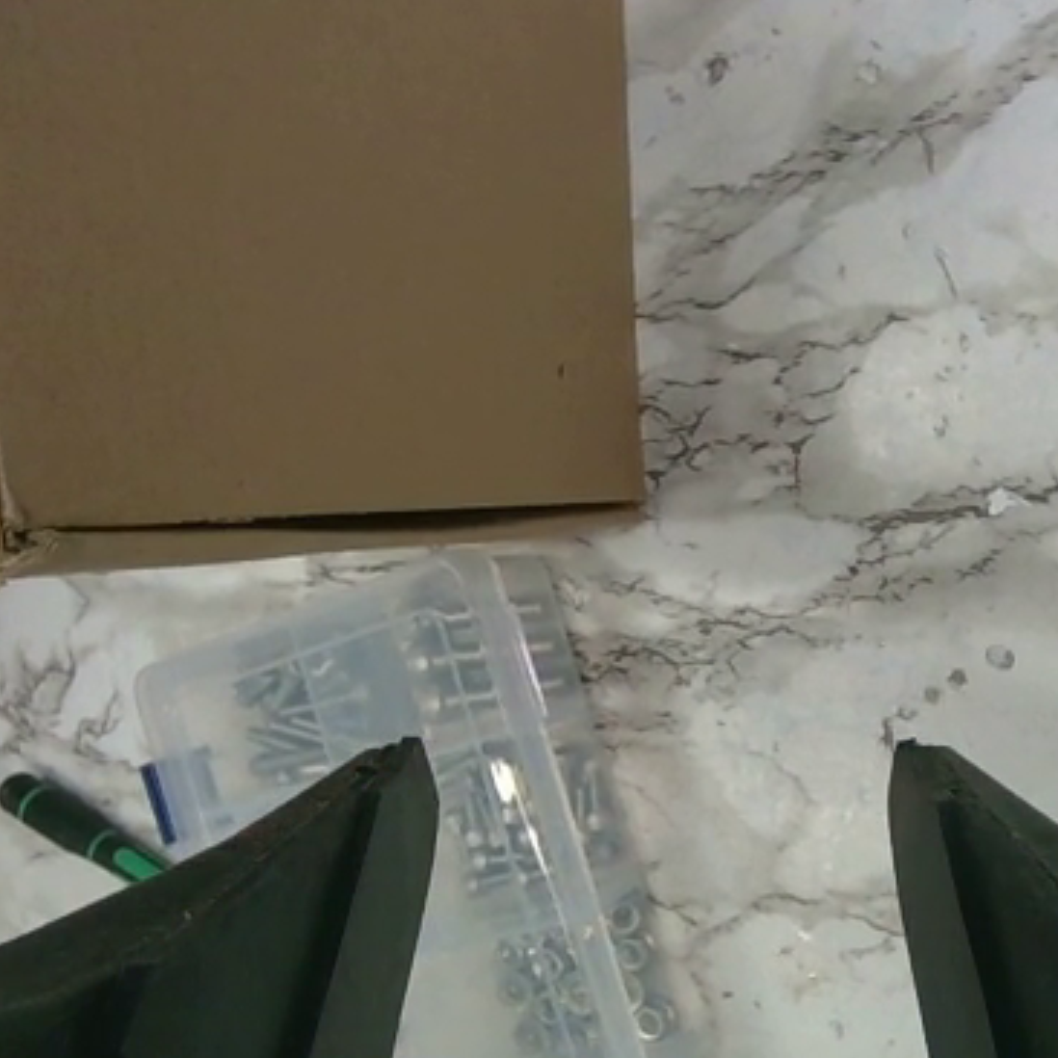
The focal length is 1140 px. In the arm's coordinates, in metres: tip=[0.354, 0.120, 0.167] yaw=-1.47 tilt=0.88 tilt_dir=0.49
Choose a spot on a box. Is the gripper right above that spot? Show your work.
Box: pixel (200, 241)
Where the gripper would land: (934, 654)
Error right in the picture: about -0.082 m
Error up in the picture: about 0.079 m
Picture right, in the arm's axes = (cos(yaw), sin(yaw)) = (cos(-1.47), sin(-1.47)) = (0.101, -0.995)
Picture up, in the arm's axes = (-sin(yaw), cos(yaw)) = (0.995, 0.101)
Move = error right * picture right + error up * picture up = -0.082 * (0.101, -0.995) + 0.079 * (0.995, 0.101) = (0.070, 0.090) m
Goal = tip + move = (0.354, 0.120) + (0.070, 0.090) = (0.424, 0.210) m
Distance to move = sqrt(0.070^2 + 0.090^2) = 0.114 m
Lined up (within 0.02 m)? 0.114 >= 0.02, so no
